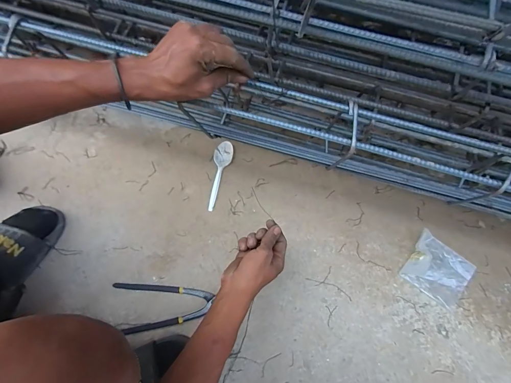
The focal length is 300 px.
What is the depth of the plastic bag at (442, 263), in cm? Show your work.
Edge pixels: (413, 252), (464, 288)
Actual size parallel to the image plane ~ 12.0 cm
Size in pixels = sqrt((464 - 413)**2 + (288 - 252)**2) = 62 px
Distance from the camera = focal length * actual size / size in pixels = 300 * 12.0 / 62 = 58.1 cm
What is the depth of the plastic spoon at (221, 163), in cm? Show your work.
Edge pixels: (228, 141), (208, 211)
Actual size parallel to the image plane ~ 15.6 cm
Size in pixels = sqrt((228 - 208)**2 + (211 - 141)**2) = 73 px
Distance from the camera = focal length * actual size / size in pixels = 300 * 15.6 / 73 = 64.1 cm
